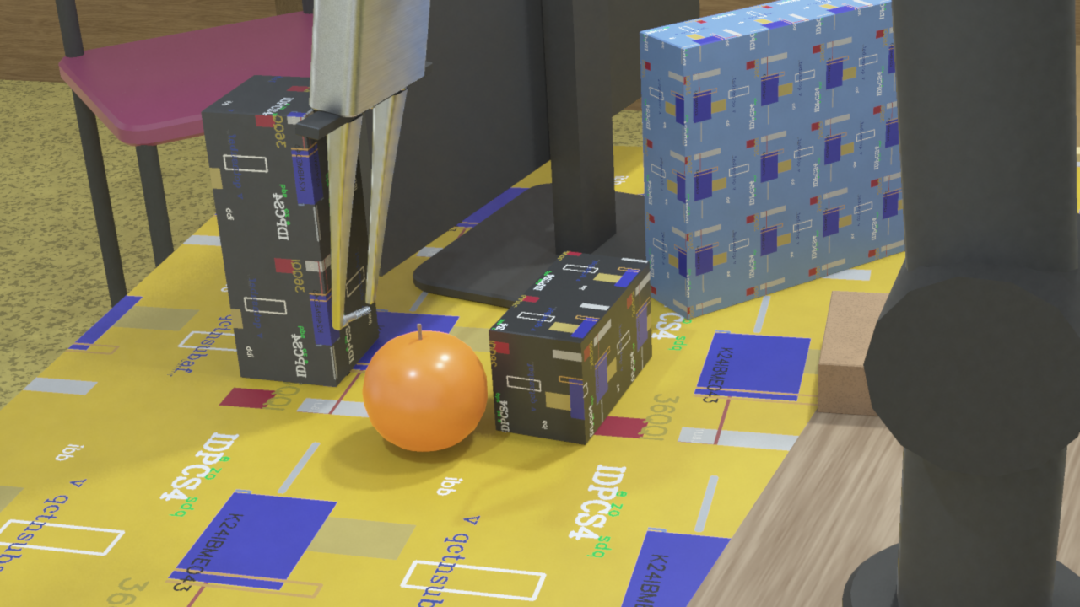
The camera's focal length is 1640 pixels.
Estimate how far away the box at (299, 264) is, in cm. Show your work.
Real size ≈ 21.0 cm
Endpoints: (271, 76), (317, 384)
Size in the image = √((317 − 271)² + (384 − 76)²) = 311 px
Distance = focal length × real size ÷ size in the image = 1640 × 21.0 ÷ 311 = 110.7 cm
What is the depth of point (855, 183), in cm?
121.2
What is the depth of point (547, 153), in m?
1.233
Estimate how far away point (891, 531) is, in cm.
92.0
